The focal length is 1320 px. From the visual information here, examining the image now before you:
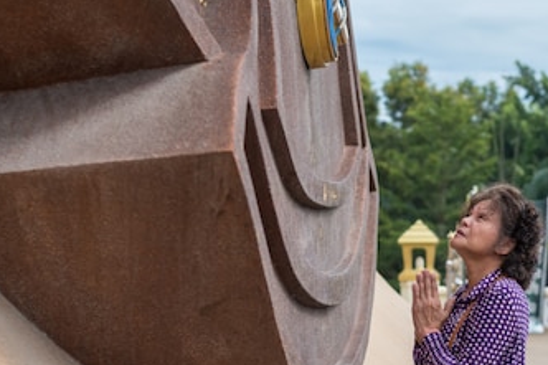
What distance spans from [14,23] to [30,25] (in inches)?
1.4

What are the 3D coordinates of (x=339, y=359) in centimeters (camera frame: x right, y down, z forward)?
(21, 58, 429)

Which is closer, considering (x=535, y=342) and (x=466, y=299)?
(x=466, y=299)

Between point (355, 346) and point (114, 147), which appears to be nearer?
point (114, 147)

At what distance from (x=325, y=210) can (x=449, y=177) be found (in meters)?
20.5

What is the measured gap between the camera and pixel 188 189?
2.89m

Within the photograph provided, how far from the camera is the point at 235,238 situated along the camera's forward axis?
302 centimetres

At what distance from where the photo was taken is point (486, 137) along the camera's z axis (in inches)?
956

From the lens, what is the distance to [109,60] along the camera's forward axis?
305 centimetres

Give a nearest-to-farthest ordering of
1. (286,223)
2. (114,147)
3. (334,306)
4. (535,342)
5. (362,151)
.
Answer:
(114,147) → (286,223) → (334,306) → (362,151) → (535,342)

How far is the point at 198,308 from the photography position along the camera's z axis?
3.12 metres

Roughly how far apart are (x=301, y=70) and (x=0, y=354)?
167 cm

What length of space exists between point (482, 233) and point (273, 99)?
2.16ft

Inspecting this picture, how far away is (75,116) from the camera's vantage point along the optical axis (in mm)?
3017

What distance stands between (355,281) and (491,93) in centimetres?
2461

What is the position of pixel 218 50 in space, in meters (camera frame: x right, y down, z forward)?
(-0.13, -0.31, 3.13)

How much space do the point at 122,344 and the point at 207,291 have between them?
10.1 inches

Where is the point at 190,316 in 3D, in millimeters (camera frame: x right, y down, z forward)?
(-196, 315, 3133)

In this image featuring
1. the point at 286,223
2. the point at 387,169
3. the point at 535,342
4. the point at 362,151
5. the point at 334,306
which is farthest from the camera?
the point at 387,169

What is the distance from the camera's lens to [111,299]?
3.09m

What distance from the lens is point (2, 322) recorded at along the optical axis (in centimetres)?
300

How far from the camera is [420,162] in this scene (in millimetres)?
24634
